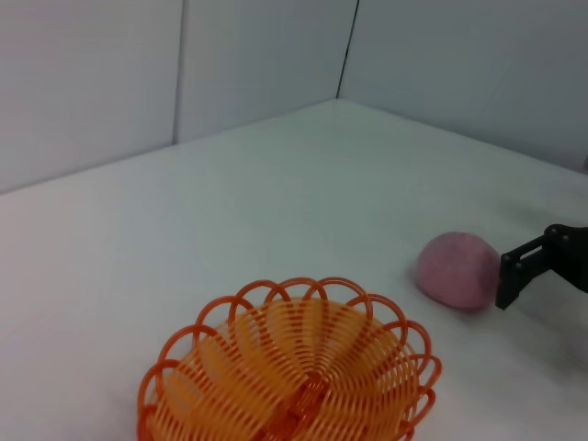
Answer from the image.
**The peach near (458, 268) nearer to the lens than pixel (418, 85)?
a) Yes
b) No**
a

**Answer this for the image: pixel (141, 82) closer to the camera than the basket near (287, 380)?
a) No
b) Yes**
a

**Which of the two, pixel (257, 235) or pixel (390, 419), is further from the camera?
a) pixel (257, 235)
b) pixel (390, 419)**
a

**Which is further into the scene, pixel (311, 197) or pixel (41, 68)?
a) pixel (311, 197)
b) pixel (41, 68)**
a

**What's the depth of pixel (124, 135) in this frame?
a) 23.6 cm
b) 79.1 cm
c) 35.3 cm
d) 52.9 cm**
d

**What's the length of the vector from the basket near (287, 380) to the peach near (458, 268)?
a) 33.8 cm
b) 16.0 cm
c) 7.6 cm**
b

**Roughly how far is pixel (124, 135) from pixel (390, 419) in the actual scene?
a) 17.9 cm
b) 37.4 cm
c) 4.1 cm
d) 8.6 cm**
b

